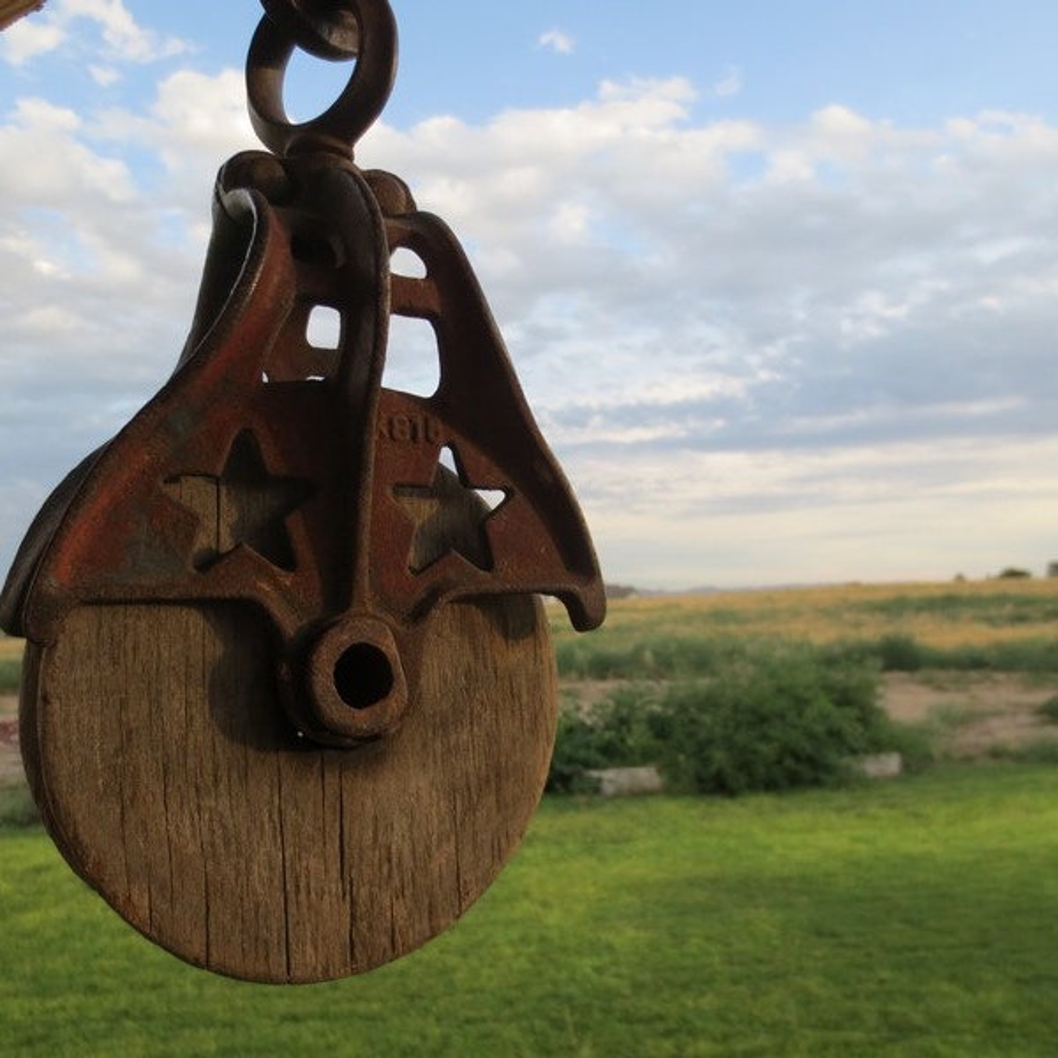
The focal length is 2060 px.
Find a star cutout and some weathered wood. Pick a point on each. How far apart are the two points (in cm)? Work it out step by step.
Star cutout: pixel (240, 506), depth ≈ 56.6 cm
Weathered wood: pixel (277, 799), depth ≈ 56.2 cm
Offset across the image ≈ 8.1 cm
Depth offset = 56.6 − 56.2 = 0.4 cm
Straight-line distance = √(offset across the image² + depth offset²) = √(8.1² + 0.4²) = 8.1 cm
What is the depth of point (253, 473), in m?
0.568
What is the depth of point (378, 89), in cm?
59.0
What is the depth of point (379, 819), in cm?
57.6
